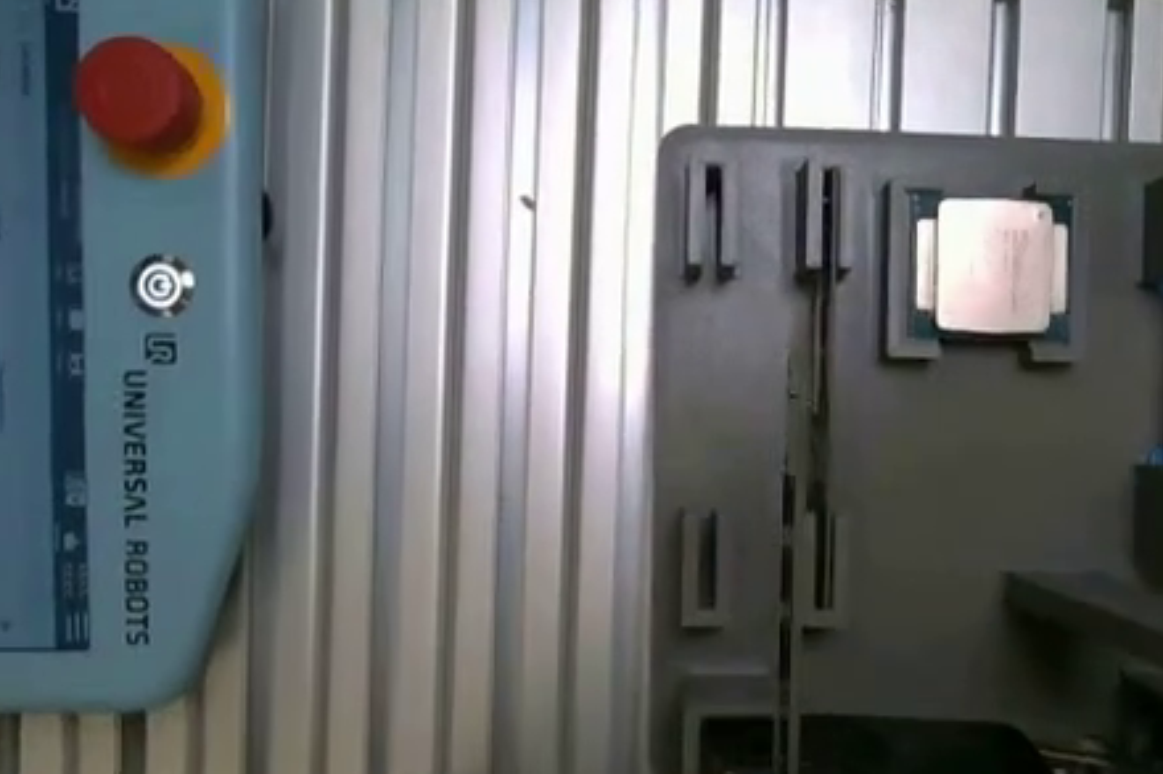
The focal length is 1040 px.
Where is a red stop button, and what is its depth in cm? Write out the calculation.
Pixel: (138, 93)
Edges: (126, 145), (153, 40)
Size in pixels = √((153 − 126)² + (145 − 40)²) = 108 px
Real size ≈ 2.9 cm
Depth = focal length × real size / size in pixels = 1040 × 2.9 / 108 = 27.9 cm
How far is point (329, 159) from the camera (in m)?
0.34
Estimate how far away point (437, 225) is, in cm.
34.0
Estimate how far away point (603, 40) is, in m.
0.34
